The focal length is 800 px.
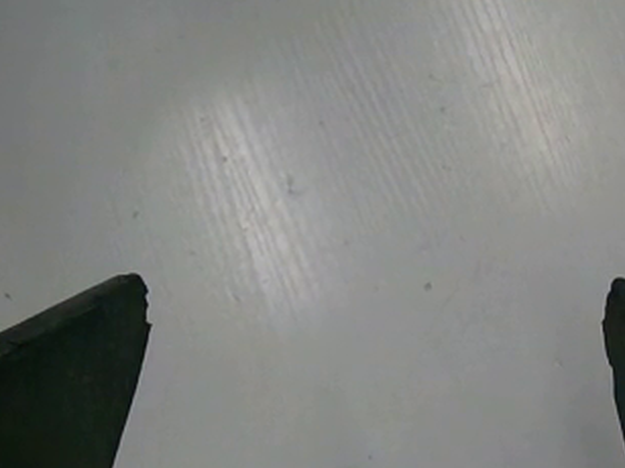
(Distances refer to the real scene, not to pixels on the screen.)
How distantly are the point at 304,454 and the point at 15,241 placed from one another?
17.4cm

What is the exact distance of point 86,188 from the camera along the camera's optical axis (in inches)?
15.53

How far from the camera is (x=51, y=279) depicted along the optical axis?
1.300ft

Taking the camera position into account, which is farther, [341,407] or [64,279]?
[64,279]

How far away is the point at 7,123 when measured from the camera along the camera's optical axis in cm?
40.9

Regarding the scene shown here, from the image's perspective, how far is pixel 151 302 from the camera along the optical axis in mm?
381

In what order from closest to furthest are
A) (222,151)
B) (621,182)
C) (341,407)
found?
(621,182)
(341,407)
(222,151)

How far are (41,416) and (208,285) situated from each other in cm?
26.2

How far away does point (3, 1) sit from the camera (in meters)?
0.41

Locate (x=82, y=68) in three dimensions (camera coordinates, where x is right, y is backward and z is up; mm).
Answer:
(-111, -400, 81)

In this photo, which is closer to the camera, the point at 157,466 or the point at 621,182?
the point at 621,182

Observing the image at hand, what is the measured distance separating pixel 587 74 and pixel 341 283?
0.14 metres

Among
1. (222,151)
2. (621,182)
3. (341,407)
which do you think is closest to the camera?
(621,182)

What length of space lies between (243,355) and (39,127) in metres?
0.15

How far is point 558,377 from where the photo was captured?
12.90 inches

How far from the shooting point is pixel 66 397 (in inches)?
4.71

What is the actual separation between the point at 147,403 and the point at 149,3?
19.0 cm

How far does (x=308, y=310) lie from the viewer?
1.181ft

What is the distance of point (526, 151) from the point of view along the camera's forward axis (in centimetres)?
33.7

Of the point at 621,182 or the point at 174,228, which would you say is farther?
the point at 174,228

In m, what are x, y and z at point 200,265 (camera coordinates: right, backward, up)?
(-0.050, -0.376, -0.014)

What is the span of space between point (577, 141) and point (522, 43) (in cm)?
5.0

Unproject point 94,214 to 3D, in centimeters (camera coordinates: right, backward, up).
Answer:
(-10.2, -39.2, 1.0)
